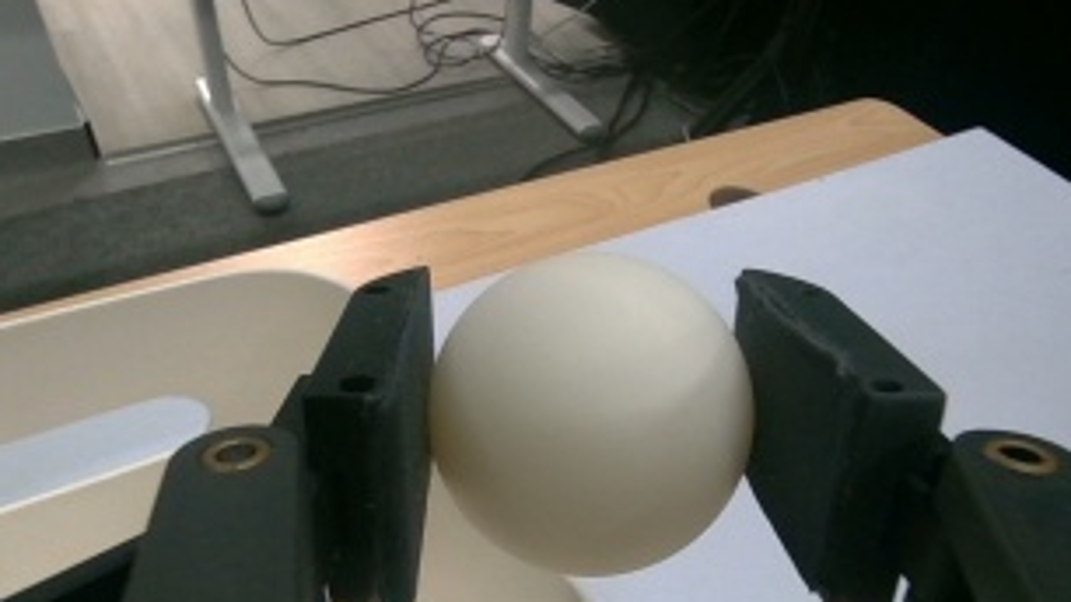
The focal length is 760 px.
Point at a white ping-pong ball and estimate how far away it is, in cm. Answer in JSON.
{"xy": [589, 421], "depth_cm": 9.8}
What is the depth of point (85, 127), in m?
1.60
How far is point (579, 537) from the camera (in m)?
0.10
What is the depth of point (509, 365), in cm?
10.2
